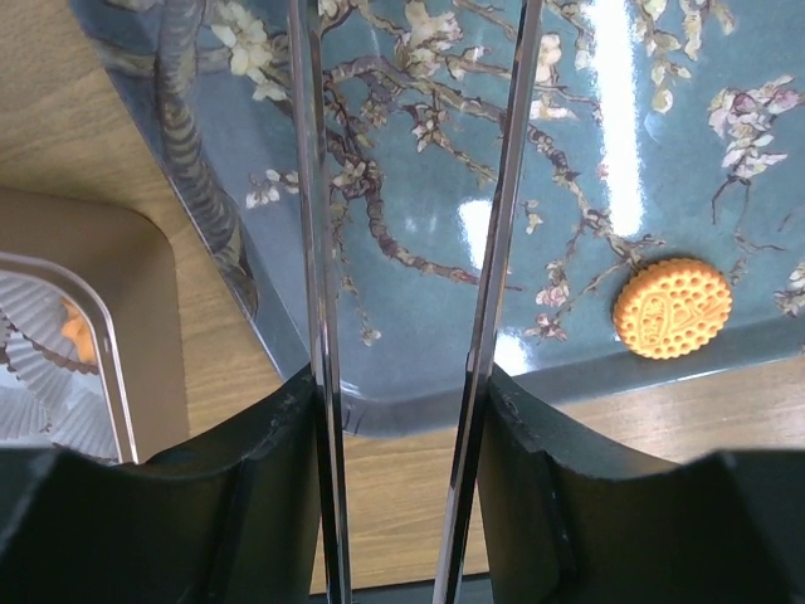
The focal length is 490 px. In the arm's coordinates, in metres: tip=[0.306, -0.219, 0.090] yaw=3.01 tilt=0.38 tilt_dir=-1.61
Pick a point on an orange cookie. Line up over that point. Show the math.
Orange cookie: pixel (674, 305)
Spot straight below the gripper: (408, 263)
Gap right in the picture ~ 0.114 m
Gap up in the picture ~ -0.014 m
Picture right, in the arm's axes = (cos(yaw), sin(yaw)) = (cos(3.01), sin(3.01)) = (-0.991, 0.131)
Picture up, in the arm's axes = (-sin(yaw), cos(yaw)) = (-0.131, -0.991)
Move = gap right * picture right + gap up * picture up = 0.114 * (-0.991, 0.131) + (-0.014) * (-0.131, -0.991) = (-0.111, 0.029) m
New position = tip + move = (0.306, -0.219) + (-0.111, 0.029) = (0.195, -0.190) m
Length of the move = sqrt((-0.111)**2 + 0.029**2) = 0.115 m
Lined up already (within 0.02 m)? 0.115 >= 0.02, so no
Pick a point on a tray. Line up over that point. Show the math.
Tray: pixel (667, 131)
Spot straight below the gripper: (408, 263)
Gap right in the picture ~ 0.098 m
Gap up in the picture ~ 0.055 m
Picture right, in the arm's axes = (cos(yaw), sin(yaw)) = (cos(3.01), sin(3.01)) = (-0.991, 0.131)
Picture up, in the arm's axes = (-sin(yaw), cos(yaw)) = (-0.131, -0.991)
Move = gap right * picture right + gap up * picture up = 0.098 * (-0.991, 0.131) + 0.055 * (-0.131, -0.991) = (-0.104, -0.042) m
New position = tip + move = (0.306, -0.219) + (-0.104, -0.042) = (0.202, -0.261) m
Length of the move = sqrt((-0.104)**2 + (-0.042)**2) = 0.112 m
Lined up already (within 0.02 m)? 0.112 >= 0.02, so no
